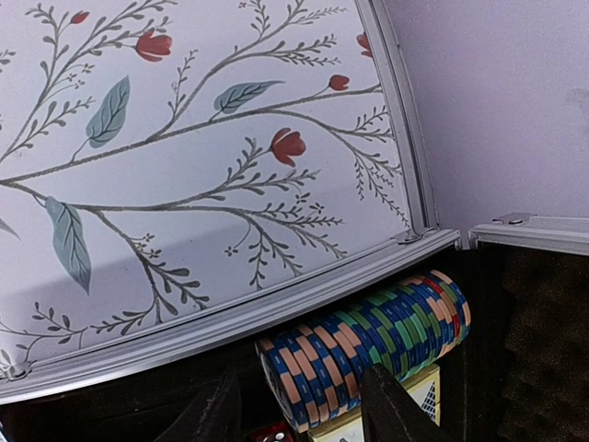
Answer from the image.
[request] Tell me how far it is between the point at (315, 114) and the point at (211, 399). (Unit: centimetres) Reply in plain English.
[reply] The estimated distance from the point at (211, 399) to the point at (315, 114) is 11.7cm.
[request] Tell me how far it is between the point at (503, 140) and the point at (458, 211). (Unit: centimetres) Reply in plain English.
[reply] The estimated distance from the point at (458, 211) to the point at (503, 140) is 6.3cm.
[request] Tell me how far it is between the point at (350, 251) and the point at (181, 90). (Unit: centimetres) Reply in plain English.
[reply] The estimated distance from the point at (181, 90) to the point at (350, 251) is 10.1cm.
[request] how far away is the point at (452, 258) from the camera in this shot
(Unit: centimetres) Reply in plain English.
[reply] The point at (452, 258) sits 12.6cm from the camera.
